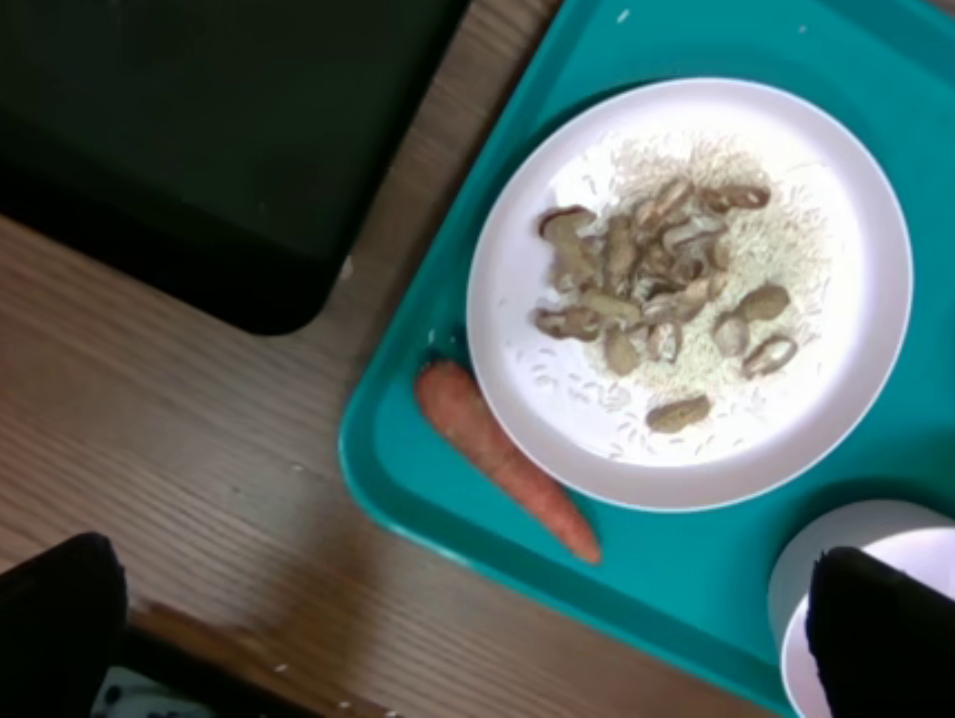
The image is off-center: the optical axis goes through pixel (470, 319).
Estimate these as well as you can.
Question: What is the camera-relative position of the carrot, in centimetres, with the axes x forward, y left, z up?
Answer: (30.3, 0.8, -3.1)

